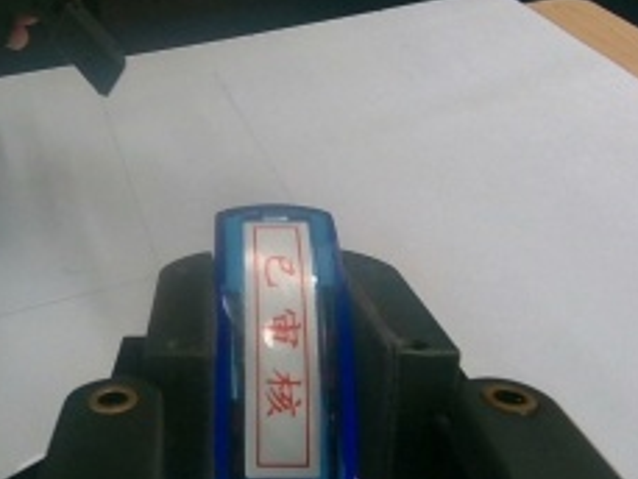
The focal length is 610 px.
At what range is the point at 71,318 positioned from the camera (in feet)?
0.998

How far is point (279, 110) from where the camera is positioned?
1.486ft

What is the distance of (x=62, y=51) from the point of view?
27.7cm

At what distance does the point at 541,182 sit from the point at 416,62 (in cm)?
15.5

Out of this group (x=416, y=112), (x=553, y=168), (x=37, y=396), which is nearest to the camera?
(x=37, y=396)

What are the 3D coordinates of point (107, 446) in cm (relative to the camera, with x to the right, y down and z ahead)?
(-2.1, 2.1, 5.8)

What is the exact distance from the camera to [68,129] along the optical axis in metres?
0.421

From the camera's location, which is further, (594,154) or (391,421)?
(594,154)

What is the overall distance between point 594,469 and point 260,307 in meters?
0.044

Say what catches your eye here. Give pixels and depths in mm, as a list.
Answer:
- stamp [282, 355]: 85 mm

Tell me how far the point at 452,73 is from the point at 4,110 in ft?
1.140

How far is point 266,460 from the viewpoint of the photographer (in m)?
0.080

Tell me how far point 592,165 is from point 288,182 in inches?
7.78

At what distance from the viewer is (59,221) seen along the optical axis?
355 mm

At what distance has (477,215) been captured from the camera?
0.385 metres

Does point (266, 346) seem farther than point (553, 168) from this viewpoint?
No

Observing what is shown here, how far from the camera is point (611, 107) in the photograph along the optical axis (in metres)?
0.479

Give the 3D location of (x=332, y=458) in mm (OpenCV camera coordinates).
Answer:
(2, 30, 83)
